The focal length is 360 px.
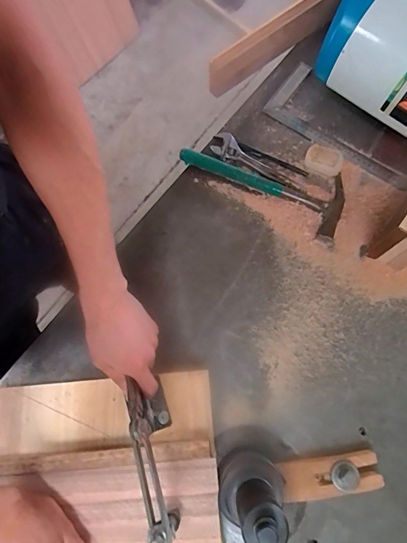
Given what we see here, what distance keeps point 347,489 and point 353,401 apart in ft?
0.39

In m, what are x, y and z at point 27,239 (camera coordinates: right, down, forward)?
(-0.250, -0.045, 0.517)

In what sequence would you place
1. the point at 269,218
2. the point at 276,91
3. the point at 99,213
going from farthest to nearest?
1. the point at 276,91
2. the point at 269,218
3. the point at 99,213

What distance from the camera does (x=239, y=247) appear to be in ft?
2.03

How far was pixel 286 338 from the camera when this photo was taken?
573 millimetres

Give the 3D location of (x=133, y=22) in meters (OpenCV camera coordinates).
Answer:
(-0.342, -1.211, 1.771)

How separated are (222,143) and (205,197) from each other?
107 mm

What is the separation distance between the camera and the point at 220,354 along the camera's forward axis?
0.56 m

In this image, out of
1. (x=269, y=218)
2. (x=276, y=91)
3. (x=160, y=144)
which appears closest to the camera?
(x=269, y=218)

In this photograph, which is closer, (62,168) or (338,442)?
(62,168)

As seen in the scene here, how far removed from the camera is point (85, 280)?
400mm

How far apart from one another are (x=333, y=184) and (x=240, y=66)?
288 mm

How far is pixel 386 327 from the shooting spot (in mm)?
578

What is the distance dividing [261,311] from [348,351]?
146 millimetres

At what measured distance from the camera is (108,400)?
0.52 m

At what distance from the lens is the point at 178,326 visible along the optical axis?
1.901ft

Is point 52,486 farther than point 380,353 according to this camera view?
No

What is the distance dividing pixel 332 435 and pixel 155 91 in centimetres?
177.0

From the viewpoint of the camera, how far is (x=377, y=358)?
0.56 m

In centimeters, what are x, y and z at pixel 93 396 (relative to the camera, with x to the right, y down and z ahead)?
(-15.7, 17.9, 52.2)

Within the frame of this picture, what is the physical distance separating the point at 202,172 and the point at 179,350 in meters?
0.32

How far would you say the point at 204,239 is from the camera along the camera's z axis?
2.048 ft

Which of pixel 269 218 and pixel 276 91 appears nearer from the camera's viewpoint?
pixel 269 218
